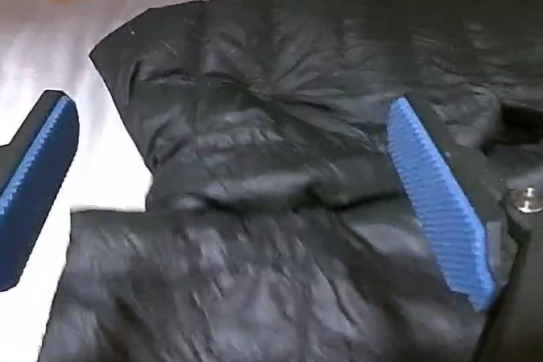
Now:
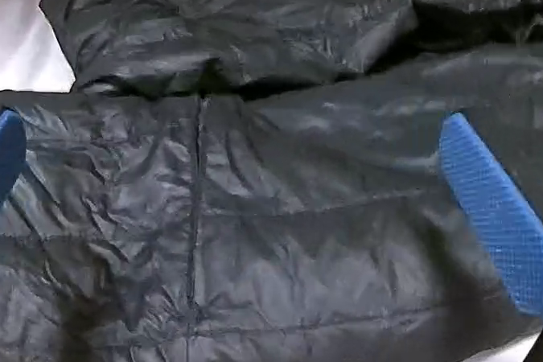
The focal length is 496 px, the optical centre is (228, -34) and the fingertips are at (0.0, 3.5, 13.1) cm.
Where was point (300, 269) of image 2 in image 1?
out of view
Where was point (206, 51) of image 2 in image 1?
[303, 170]
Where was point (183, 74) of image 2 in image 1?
[283, 198]
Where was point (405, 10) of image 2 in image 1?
[491, 115]
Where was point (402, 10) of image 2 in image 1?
[488, 115]
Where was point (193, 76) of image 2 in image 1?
[293, 200]
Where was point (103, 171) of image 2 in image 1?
[203, 304]
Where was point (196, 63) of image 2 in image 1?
[295, 185]
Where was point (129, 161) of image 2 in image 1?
[230, 294]
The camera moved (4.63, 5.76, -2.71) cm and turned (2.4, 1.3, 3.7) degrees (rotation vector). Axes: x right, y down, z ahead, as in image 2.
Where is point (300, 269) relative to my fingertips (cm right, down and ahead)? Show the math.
Same point in image 1: out of view, so can't triangulate
Depth ≈ 14.0 cm
Right of the camera ≈ 2.4 cm
Down from the camera ≈ 10.0 cm
From the fingertips = (right, down, depth) - fingertips = (2.4, 10.0, 14.0) - (0.0, 3.5, 13.1) = (2.4, 6.5, 0.9) cm
Is that point where the fingertips would close? no
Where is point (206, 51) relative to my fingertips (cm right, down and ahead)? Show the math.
Same point in image 1: (303, 170)
Lens distortion: too large to triangulate
Depth ≈ 23.0 cm
Right of the camera = (x - centre x) × depth / focal length = (206 - 228) × 23.0 / 496 = -1.0 cm
Down from the camera = (y - centre y) × depth / focal length = (51 - (-34)) × 23.0 / 496 = 3.9 cm
From the fingertips = (right, down, depth) - fingertips = (-1.0, 3.9, 23.0) - (0.0, 3.5, 13.1) = (-1.0, 0.4, 9.9) cm
Is that point where the fingertips would close? no
